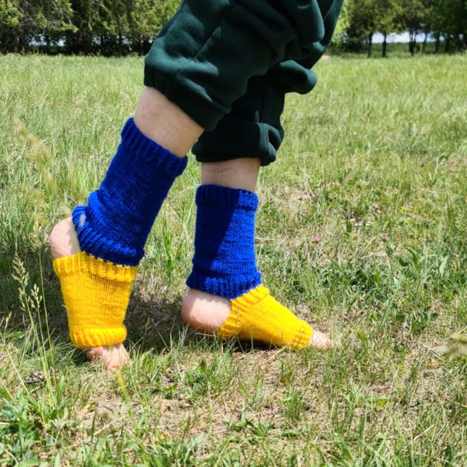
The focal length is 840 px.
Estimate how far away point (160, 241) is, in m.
1.704
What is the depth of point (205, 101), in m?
1.149
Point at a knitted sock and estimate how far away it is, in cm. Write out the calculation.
Pixel: (113, 238)
Edges: (78, 346), (147, 139)
Span in pixels = √((147 - 78)² + (346 - 139)²) = 218 px
Actual span ≈ 32.0 cm
Depth = focal length · actual span / span in pixels = 840 · 32.0 / 218 = 123.3 cm
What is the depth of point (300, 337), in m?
1.368
